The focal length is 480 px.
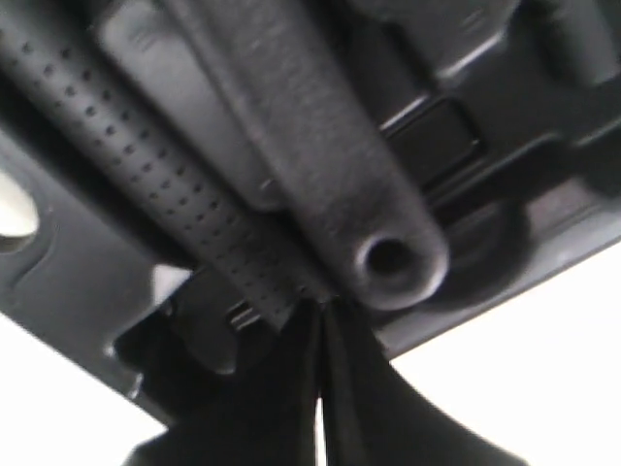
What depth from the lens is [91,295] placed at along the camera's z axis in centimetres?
12.2

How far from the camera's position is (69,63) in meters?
0.10

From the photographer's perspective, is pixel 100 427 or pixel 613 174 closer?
pixel 613 174

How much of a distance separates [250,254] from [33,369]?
109mm

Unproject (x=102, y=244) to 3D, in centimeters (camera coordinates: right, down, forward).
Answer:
(-5.0, 0.7, 11.5)

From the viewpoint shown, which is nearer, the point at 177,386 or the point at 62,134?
the point at 62,134

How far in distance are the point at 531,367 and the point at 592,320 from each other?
0.03 m

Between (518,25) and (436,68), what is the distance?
0.089ft

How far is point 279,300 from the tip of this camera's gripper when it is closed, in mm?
16

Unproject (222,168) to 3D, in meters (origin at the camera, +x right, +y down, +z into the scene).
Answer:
(-0.020, -0.011, 0.108)

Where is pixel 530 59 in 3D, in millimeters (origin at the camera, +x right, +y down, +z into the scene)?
(51, -36, 111)

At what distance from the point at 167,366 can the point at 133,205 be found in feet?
0.20

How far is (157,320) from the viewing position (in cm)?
14.8

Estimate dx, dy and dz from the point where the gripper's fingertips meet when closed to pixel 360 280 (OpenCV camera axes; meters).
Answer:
(0.010, -0.019, -0.014)

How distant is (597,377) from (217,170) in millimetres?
159

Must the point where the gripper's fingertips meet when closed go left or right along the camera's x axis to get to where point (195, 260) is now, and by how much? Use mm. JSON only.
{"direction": "left", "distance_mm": 32}

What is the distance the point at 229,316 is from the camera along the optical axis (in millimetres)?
147

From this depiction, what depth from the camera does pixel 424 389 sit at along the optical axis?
0.18 metres

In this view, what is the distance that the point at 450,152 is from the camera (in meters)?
0.12

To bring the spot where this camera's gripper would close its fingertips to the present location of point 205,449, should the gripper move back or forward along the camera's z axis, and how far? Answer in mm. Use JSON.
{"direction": "back", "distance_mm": 65}

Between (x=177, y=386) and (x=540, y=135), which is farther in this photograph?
(x=177, y=386)

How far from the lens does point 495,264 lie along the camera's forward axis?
117 mm

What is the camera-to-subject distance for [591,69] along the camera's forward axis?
0.346 ft

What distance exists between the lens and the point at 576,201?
113 millimetres

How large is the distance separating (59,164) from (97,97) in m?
0.02
